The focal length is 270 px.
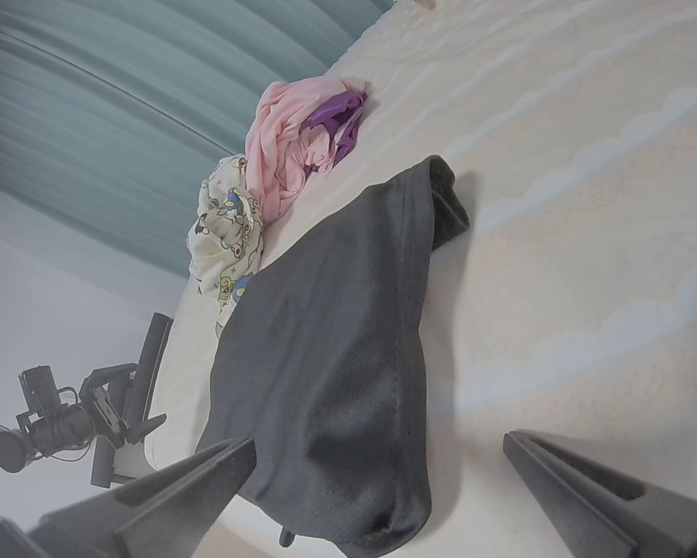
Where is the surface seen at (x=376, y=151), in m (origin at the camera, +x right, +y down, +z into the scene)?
(0.027, -0.129, 0.262)

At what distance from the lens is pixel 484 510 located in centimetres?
7.0

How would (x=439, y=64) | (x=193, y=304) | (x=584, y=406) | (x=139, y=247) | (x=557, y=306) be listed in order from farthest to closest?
(x=139, y=247), (x=193, y=304), (x=439, y=64), (x=557, y=306), (x=584, y=406)

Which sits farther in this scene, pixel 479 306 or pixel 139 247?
pixel 139 247

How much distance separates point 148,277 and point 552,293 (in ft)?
10.230

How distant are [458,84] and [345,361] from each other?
0.247 m

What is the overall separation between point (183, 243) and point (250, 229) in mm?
2318

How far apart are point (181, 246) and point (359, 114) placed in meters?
2.500

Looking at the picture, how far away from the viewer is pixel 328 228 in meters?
0.163

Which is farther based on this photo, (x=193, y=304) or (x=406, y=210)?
(x=193, y=304)

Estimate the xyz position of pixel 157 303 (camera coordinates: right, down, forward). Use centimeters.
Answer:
(-189.1, 20.9, 239.6)

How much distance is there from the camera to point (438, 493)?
0.085m

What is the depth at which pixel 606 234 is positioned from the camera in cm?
7.8

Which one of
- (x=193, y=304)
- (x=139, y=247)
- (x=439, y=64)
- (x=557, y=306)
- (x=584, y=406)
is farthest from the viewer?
(x=139, y=247)

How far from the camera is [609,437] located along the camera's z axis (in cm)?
5.2

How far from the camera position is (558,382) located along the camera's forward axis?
0.240 feet

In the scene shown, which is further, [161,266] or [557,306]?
[161,266]

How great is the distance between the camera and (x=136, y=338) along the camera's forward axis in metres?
2.176

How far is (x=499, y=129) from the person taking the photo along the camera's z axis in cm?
14.6

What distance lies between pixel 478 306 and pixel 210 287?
0.375 meters

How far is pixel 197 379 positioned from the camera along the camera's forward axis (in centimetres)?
47.0

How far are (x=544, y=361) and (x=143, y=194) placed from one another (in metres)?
2.519

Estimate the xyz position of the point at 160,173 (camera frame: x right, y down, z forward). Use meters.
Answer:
(-1.354, -0.777, 1.710)
